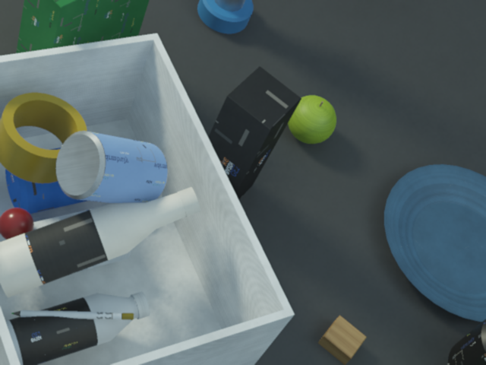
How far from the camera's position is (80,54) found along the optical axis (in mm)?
1111

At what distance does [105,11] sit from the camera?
1165 millimetres

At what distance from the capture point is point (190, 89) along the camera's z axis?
1348 mm

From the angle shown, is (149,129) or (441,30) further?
(441,30)

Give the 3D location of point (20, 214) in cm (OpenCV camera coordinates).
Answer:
(-25.1, 3.6, 104.5)

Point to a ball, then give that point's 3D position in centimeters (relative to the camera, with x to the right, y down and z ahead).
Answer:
(15, 223), at (-25.5, 4.6, 103.8)

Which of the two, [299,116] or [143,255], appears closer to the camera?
[143,255]

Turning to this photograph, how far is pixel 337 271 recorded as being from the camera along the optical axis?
125.1 centimetres

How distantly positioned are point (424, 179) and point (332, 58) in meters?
0.254

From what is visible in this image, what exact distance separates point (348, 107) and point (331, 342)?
41.2 cm

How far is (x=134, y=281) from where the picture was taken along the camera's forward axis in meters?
1.149

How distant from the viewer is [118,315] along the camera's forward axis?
1029 millimetres

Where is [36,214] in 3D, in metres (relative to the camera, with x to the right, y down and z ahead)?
(-0.258, 0.040, 1.159)

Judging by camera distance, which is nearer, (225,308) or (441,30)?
(225,308)

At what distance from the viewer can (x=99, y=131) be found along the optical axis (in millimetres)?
1256

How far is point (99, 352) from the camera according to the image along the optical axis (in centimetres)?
108.5

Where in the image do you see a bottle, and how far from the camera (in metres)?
(86, 239), 1.001 metres

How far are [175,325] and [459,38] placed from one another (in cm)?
76.9

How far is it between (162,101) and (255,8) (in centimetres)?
38.2
